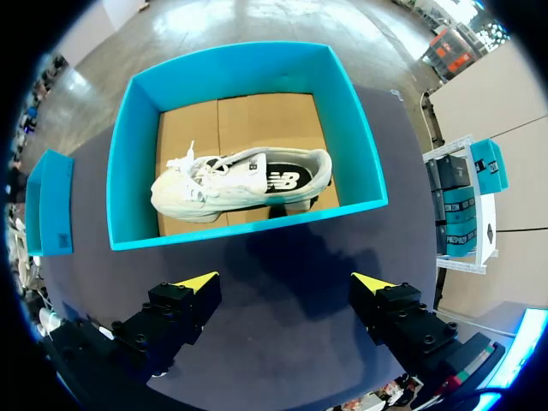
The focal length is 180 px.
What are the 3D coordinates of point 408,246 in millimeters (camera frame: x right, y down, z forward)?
(298, 87, 362)

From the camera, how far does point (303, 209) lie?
12.69 inches

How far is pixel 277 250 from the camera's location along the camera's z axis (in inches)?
12.57

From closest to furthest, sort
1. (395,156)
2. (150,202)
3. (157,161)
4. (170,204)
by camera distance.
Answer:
(170,204) → (150,202) → (157,161) → (395,156)

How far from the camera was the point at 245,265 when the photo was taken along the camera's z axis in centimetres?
30.9

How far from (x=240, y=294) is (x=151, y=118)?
0.403 metres

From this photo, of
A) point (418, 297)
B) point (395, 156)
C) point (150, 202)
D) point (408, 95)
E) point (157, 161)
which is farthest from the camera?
point (408, 95)

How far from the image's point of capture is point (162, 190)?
0.754 ft

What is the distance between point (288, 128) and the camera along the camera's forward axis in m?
0.335

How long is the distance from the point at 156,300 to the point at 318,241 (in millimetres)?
296

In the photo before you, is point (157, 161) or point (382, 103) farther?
point (382, 103)

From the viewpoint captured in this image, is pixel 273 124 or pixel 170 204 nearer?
pixel 170 204

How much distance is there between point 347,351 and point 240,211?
411 millimetres

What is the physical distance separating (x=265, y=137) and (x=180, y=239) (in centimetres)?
24.7

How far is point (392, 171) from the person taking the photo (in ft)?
1.219

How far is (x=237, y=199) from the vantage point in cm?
21.4

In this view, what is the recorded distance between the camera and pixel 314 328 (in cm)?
31.6

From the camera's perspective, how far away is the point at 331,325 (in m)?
0.321

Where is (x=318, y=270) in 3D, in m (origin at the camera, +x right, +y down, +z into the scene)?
(0.061, 0.113, 0.327)

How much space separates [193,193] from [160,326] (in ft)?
0.668

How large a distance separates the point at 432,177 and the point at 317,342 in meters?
1.254

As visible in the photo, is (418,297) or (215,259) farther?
(215,259)

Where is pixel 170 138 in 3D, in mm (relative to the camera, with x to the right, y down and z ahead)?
(-239, -150, 297)
